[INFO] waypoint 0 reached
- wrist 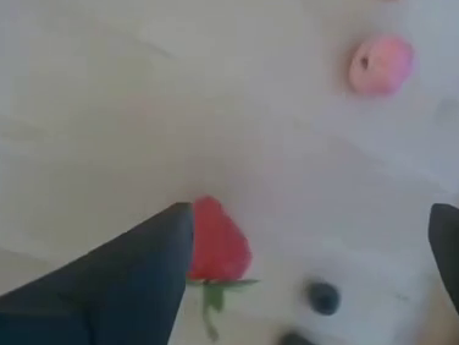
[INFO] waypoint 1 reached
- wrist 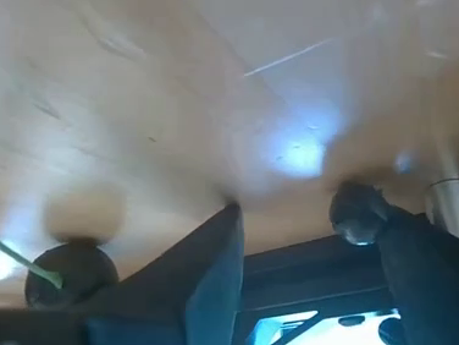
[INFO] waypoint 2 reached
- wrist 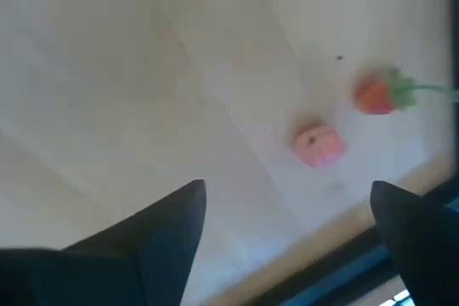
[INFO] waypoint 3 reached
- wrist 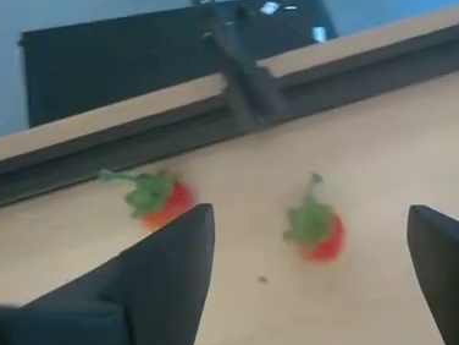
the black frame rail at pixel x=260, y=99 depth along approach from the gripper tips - 9.1 cm
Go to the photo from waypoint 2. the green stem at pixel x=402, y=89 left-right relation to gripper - right
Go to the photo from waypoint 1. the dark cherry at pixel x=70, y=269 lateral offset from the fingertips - left: 7.2 cm
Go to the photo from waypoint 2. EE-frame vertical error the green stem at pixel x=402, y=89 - up: 3.3 cm
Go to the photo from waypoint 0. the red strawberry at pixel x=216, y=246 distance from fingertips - 7.3 cm
